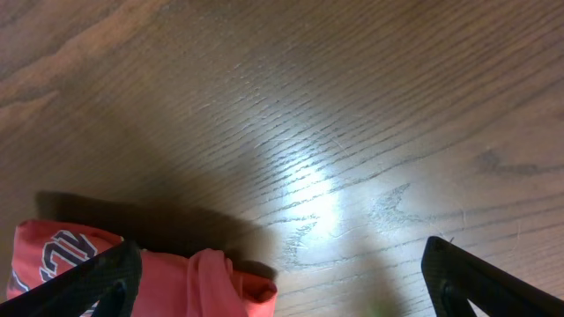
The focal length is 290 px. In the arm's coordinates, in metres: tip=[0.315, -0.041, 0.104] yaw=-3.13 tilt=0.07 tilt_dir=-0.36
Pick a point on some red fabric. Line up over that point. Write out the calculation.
Red fabric: pixel (192, 286)
Where the gripper would land: (290, 141)
Gap right in the image ≈ -0.072 m
Gap up in the image ≈ -0.109 m
Image right, in the arm's axes = (cos(yaw), sin(yaw)) = (cos(-3.13), sin(-3.13)) = (-1.000, -0.012)
Image up, in the arm's axes = (-sin(yaw), cos(yaw)) = (0.012, -1.000)
Move = gap right × image right + gap up × image up = -0.072 × (-1.000, -0.012) + (-0.109) × (0.012, -1.000) = (0.071, 0.110) m
Target = tip + move = (0.315, -0.041) + (0.071, 0.110) = (0.386, 0.069) m
Length of the move = √(0.071² + 0.110²) = 0.131 m
Already lined up (within 0.02 m)? 0.131 ≥ 0.02, so no
